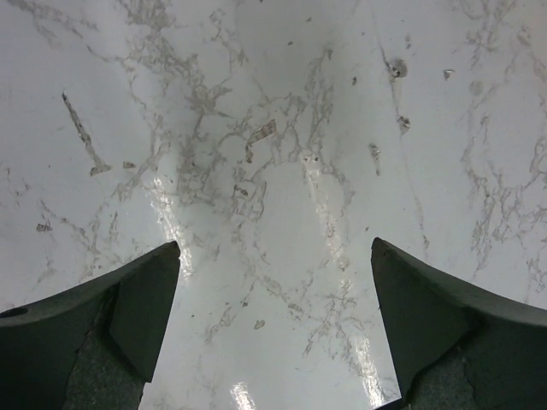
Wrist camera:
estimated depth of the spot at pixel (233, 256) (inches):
11.1
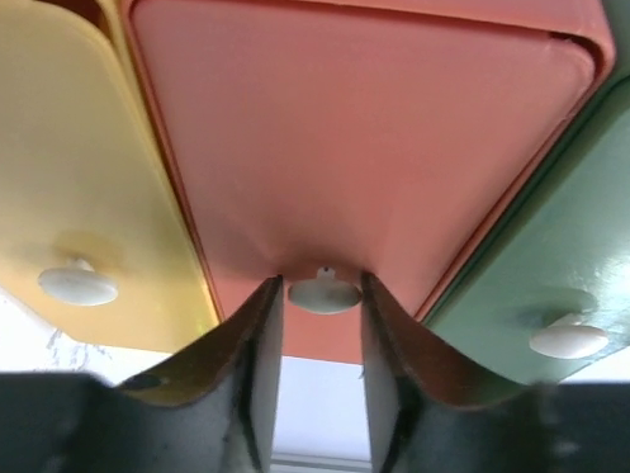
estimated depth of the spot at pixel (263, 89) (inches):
3.1
